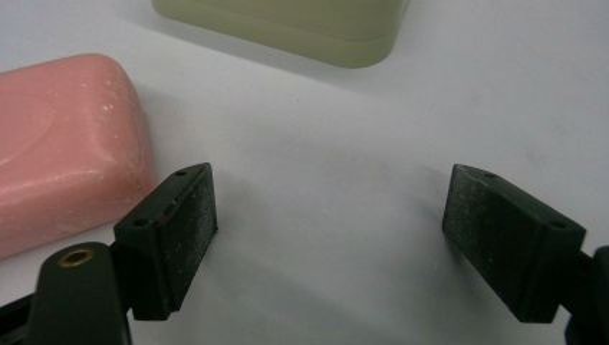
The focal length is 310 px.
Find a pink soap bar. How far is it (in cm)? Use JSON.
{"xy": [76, 168], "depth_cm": 8.2}
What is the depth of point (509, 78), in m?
0.13
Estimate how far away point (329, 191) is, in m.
0.11
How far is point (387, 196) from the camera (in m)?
0.11
